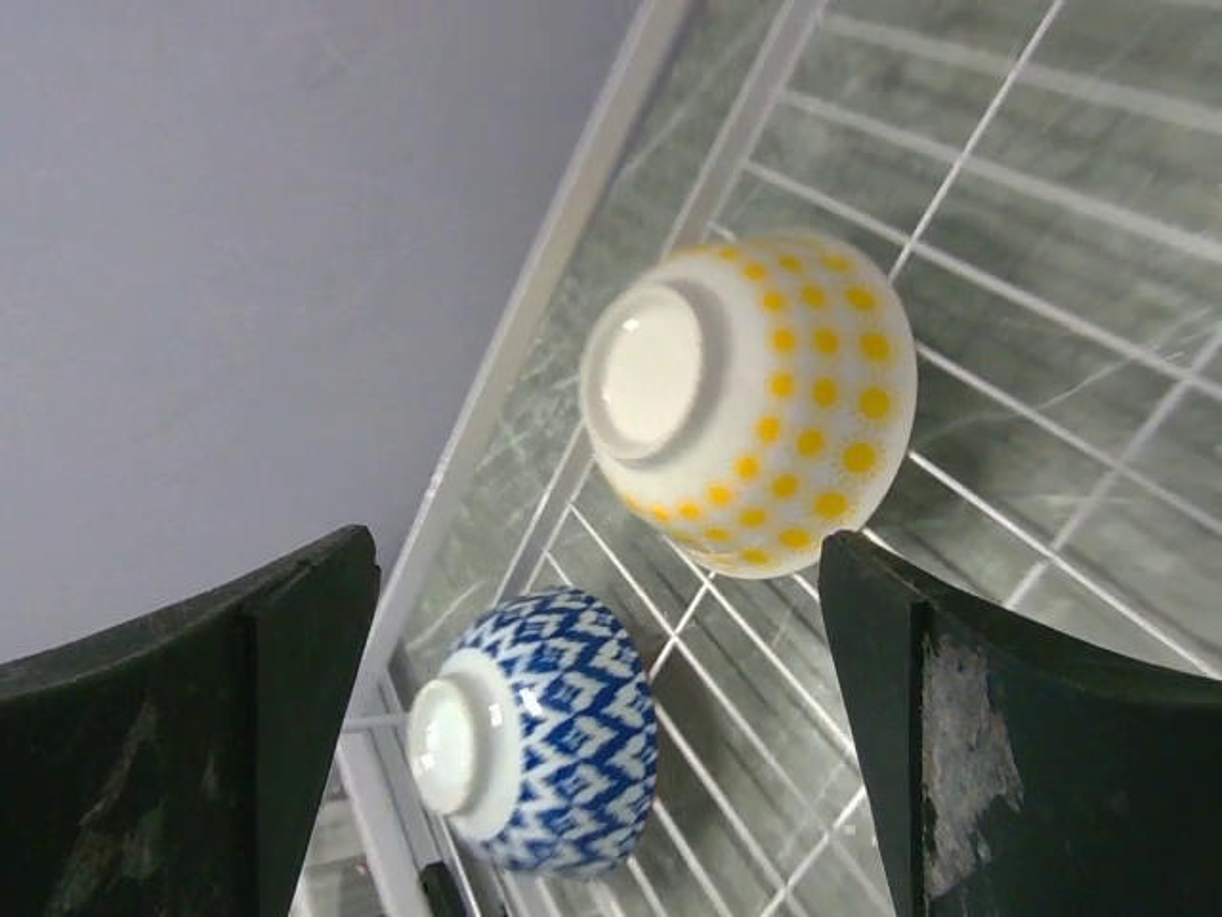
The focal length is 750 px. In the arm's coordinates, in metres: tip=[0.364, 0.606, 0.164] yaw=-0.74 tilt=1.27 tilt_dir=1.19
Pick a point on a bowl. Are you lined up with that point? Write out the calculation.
Bowl: at (749, 381)
Where the gripper would land, going straight down: (962, 574)
Gap right in the picture ≈ -0.013 m
Gap up in the picture ≈ 0.049 m
Picture right, in the arm's axes = (cos(yaw), sin(yaw)) = (cos(-0.74), sin(-0.74)) = (0.738, -0.674)
Picture up, in the arm's axes = (-sin(yaw), cos(yaw)) = (0.674, 0.738)
Move = gap right · picture right + gap up · picture up = -0.013 · (0.738, -0.674) + 0.049 · (0.674, 0.738) = (0.023, 0.045) m
New position = tip + move = (0.364, 0.606) + (0.023, 0.045) = (0.387, 0.651) m
Distance to move = √(0.023² + 0.045²) = 0.051 m
Lined up (within 0.02 m)? 0.051 ≥ 0.02, so no
